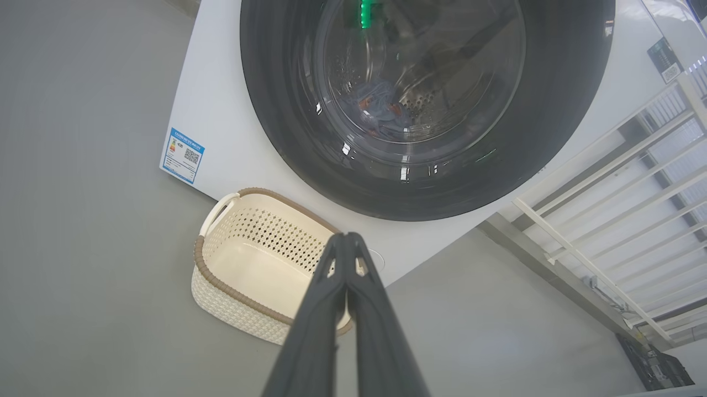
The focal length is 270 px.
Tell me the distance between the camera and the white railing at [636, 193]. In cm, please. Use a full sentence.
Seen from the camera, the white railing at [636, 193] lies at a depth of 128 cm.
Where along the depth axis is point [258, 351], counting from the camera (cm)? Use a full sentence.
The z-distance from the camera to point [258, 351] is 44 cm.
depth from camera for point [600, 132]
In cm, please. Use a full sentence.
From where the picture was taken, point [600, 132] is about 39 cm away.
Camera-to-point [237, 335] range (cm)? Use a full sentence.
The distance from the camera to point [237, 335] comes out to 44 cm.
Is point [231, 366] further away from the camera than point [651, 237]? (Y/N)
N
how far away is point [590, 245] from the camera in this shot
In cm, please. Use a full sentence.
The range from the camera to point [590, 245] is 148 cm.
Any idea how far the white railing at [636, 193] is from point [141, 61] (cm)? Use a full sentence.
A straight line from the white railing at [636, 193] to point [141, 61] would be 212 cm long.
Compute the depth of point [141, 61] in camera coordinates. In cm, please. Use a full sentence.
The estimated depth of point [141, 61] from the camera is 75 cm.
